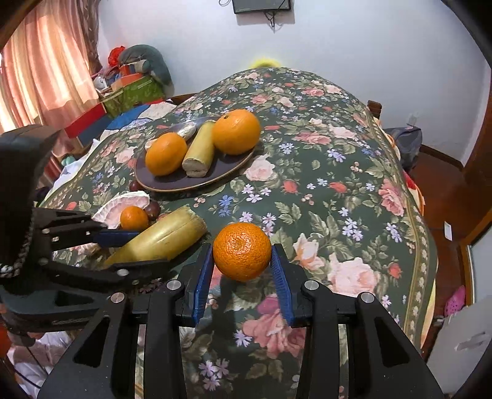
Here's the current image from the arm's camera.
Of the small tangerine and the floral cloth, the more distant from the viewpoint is the floral cloth.
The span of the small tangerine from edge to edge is 35 mm.
